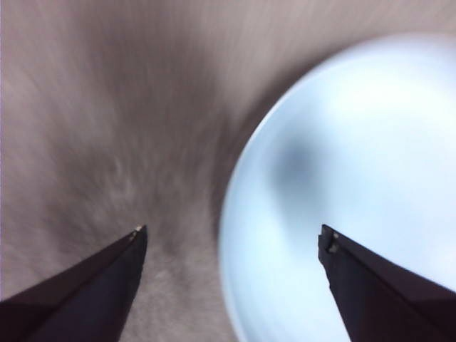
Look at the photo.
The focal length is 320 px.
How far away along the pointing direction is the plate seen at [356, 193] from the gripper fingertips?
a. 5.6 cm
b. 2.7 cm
a. 5.6 cm
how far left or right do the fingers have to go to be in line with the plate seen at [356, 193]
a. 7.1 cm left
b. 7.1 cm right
b. 7.1 cm right
